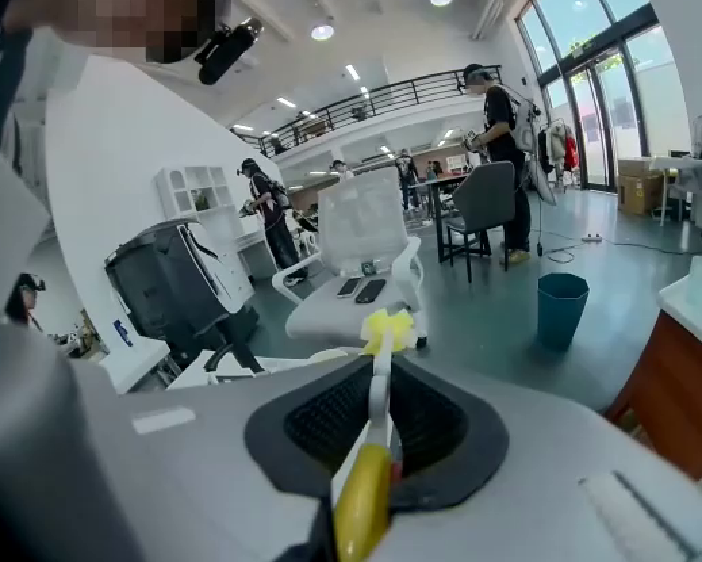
Determine whether the surface at (498, 283) or the surface at (211, 206) is closer to the camera.
The surface at (498, 283) is closer.
Determine whether the surface at (438, 95) or the surface at (365, 194) is closer to the camera.
The surface at (365, 194) is closer.
Determine whether the surface at (517, 149) or the surface at (287, 364) is closer to the camera.
The surface at (287, 364) is closer.
